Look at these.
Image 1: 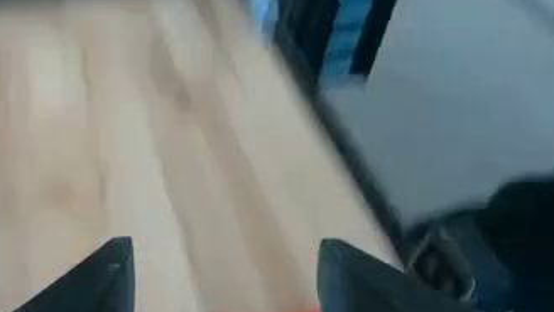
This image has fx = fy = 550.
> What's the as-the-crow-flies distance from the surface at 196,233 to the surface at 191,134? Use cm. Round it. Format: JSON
{"estimate_cm": 10}
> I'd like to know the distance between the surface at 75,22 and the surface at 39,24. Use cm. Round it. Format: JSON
{"estimate_cm": 3}
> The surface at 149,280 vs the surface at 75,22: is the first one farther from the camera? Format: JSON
{"estimate": false}
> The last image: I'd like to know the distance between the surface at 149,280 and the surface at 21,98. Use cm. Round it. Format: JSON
{"estimate_cm": 20}
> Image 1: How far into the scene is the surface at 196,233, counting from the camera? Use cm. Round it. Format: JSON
{"estimate_cm": 37}
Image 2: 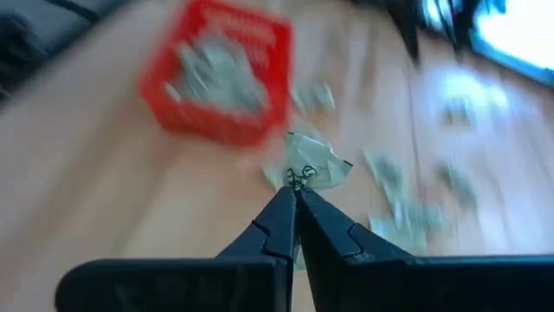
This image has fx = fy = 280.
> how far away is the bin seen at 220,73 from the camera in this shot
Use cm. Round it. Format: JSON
{"estimate_cm": 27}
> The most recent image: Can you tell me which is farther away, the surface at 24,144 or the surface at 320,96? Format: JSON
{"estimate": "surface at 320,96"}
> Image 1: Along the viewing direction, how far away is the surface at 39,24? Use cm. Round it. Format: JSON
{"estimate_cm": 49}
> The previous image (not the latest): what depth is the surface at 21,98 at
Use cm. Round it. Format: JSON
{"estimate_cm": 43}
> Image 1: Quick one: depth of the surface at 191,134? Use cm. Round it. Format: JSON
{"estimate_cm": 43}
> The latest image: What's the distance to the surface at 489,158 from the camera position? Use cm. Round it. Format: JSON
{"estimate_cm": 37}
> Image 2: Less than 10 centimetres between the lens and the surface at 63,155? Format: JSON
{"estimate": false}
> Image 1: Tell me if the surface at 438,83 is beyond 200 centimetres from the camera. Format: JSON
{"estimate": false}
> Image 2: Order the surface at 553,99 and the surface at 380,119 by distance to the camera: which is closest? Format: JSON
{"estimate": "surface at 380,119"}
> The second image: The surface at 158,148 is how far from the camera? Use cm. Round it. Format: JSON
{"estimate_cm": 24}
